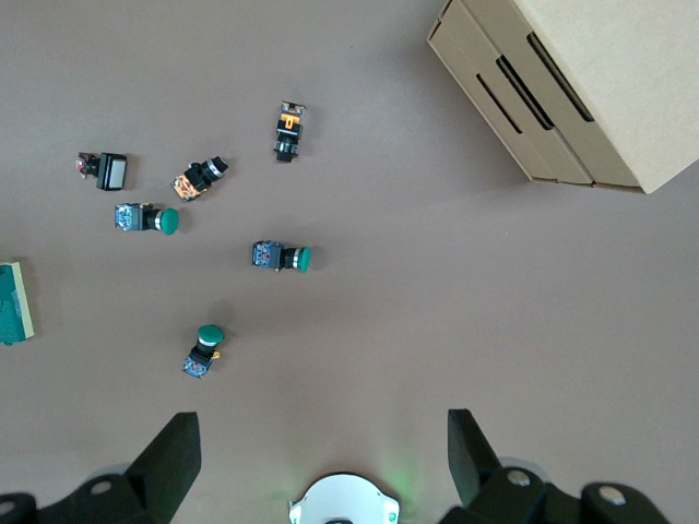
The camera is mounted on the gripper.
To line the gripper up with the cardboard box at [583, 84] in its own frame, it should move 196 mm to the right and 181 mm up.
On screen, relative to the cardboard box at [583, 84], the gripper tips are lower.
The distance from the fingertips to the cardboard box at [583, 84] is 327 mm.
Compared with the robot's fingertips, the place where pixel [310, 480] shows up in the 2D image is lower.
